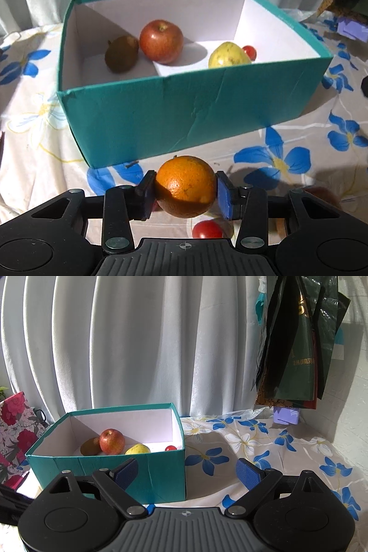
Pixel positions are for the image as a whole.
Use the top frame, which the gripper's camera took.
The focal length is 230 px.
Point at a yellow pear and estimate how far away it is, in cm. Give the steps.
Pixel: (228, 55)
Edges: (209, 56), (244, 52)
Size in pixels = sqrt((244 - 209)**2 + (56 - 52)**2) = 35 px
Real size ~ 4.6 cm
Distance = focal length * real size / size in pixels = 230 * 4.6 / 35 = 30.2 cm
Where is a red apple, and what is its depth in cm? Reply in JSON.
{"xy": [162, 41], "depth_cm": 30.0}
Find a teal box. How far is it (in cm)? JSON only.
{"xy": [184, 109], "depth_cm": 19.4}
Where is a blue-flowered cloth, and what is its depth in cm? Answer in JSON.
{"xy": [291, 145], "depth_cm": 26.9}
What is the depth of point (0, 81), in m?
0.289
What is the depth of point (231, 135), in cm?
26.4
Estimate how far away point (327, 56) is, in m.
0.215
